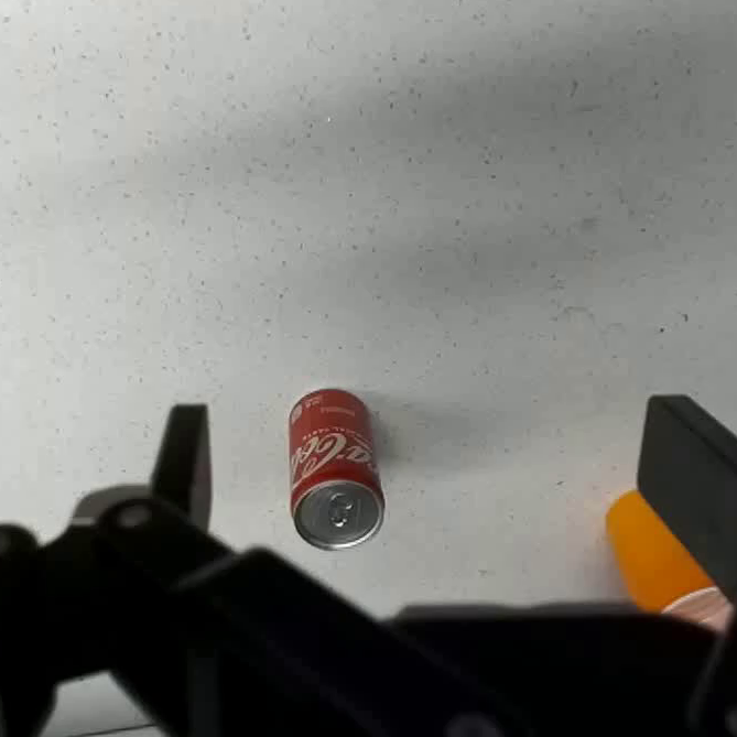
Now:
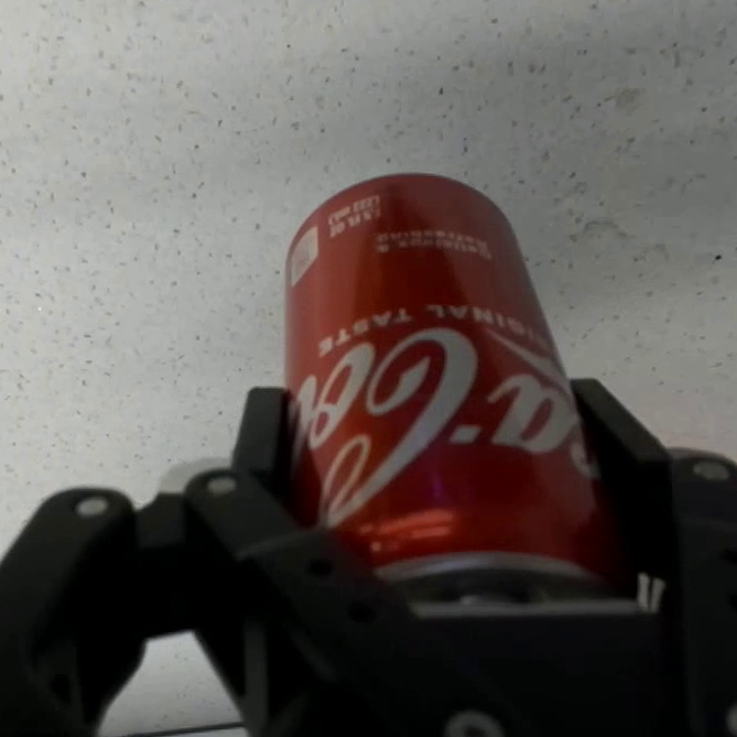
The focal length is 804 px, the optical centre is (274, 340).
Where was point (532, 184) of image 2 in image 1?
[524, 282]
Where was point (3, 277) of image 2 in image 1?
[139, 355]
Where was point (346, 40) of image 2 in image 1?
[390, 190]
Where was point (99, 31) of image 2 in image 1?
[219, 189]
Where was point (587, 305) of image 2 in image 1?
[568, 366]
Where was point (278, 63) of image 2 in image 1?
[343, 206]
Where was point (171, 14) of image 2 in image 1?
[269, 177]
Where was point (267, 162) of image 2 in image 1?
[334, 272]
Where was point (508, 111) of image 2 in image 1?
[505, 234]
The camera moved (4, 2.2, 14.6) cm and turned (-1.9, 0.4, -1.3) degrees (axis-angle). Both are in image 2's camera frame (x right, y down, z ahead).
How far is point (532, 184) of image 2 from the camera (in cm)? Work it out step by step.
Same point in image 1: (524, 282)
Lens distortion: small
With the camera's turn undone = (524, 282) rotated by (1.9, -0.4, 1.3) degrees = (520, 261)
Parallax in y = 261 - 184 = 77 px
Pixels from centre = 261 - 340 = -79 px
Depth = (focal length * move down - pixels from centre * move ahead) / parallax = (804 * 2.2 - (-79) * 14.6) / 77 = (1768.8 - (-1153.4)) / 77 = 2922.2 / 77 = 38.0 cm
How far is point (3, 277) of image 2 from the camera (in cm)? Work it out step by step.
Same point in image 1: (139, 355)
Lens distortion: small
With the camera's turn undone = (139, 355) rotated by (1.9, -0.4, 1.3) degrees = (133, 325)
Parallax in x = 133 - 3 = 130 px
Pixels from centre = 133 - 274 = -141 px
Depth = (focal length * move right - pixels from centre * move ahead) / parallax = (804 * 4 - (-141) * 14.6) / 130 = (3216 - (-2058.6)) / 130 = 5274.6 / 130 = 40.6 cm
